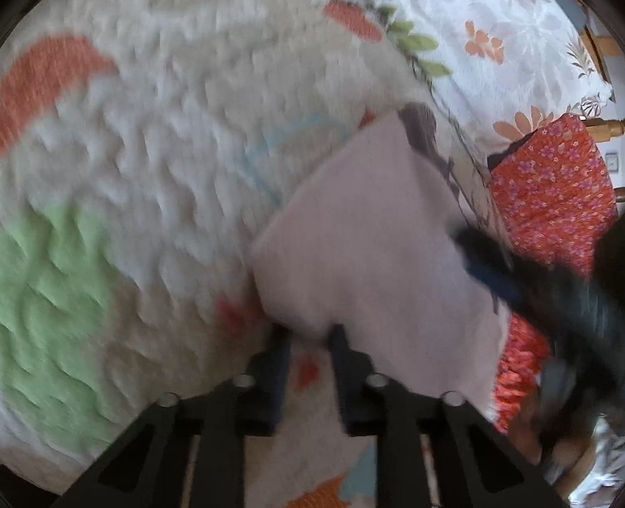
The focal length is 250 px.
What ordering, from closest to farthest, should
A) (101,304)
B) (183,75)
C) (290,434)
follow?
1. (101,304)
2. (183,75)
3. (290,434)

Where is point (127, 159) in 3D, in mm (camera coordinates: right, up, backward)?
(-77, 41, -81)

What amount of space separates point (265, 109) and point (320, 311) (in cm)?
12.1

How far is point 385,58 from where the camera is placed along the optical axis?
0.735ft

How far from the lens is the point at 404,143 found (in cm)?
19.1

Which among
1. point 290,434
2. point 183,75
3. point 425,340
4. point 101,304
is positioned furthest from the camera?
point 425,340

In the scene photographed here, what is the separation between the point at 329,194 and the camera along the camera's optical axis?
0.484ft

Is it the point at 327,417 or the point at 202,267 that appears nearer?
the point at 202,267

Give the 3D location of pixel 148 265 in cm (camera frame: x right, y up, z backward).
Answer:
(-6.5, -0.4, -8.5)

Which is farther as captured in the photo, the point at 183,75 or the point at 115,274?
the point at 183,75

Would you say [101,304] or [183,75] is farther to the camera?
[183,75]

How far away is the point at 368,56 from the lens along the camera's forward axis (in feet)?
0.672

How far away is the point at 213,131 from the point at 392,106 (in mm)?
196

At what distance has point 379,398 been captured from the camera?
0.070m

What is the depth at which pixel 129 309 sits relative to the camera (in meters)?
0.077

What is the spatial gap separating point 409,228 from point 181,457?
0.631 ft

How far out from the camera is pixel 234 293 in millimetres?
108

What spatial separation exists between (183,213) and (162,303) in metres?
0.039

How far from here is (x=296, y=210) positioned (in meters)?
0.134

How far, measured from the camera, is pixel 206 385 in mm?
93

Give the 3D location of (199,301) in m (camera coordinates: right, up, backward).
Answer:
(-0.047, -0.019, -0.097)

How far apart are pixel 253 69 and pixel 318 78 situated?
2.27 inches

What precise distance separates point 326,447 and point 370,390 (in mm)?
100
